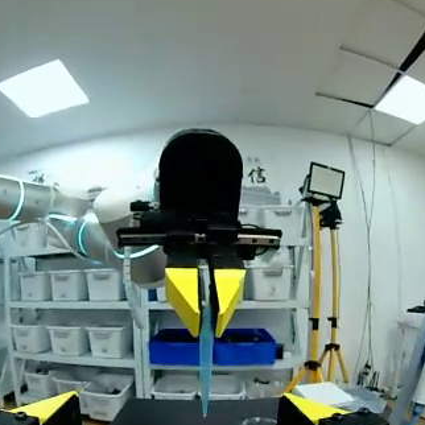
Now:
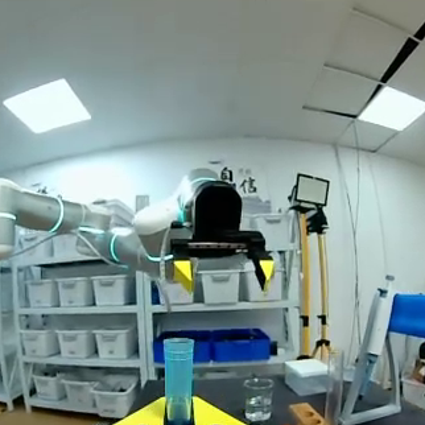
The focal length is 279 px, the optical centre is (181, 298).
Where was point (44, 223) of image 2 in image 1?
[0, 210]
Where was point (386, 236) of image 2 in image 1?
[400, 235]
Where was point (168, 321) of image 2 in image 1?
[166, 319]
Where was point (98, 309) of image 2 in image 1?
[92, 304]
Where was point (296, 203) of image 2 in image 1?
[308, 195]
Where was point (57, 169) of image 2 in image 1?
[56, 156]
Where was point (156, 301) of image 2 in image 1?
[153, 297]
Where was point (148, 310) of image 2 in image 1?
[144, 307]
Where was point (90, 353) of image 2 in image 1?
[83, 350]
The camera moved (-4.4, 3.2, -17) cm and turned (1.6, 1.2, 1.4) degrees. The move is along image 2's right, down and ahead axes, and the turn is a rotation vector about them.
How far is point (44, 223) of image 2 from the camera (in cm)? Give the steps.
Match in image 1: (0, 210)
Lens distortion: too large to triangulate
Depth by eye ≈ 64.7 cm
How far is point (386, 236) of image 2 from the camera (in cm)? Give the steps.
Match in image 1: (400, 235)
Lens distortion: too large to triangulate
Depth by eye ≈ 238.9 cm
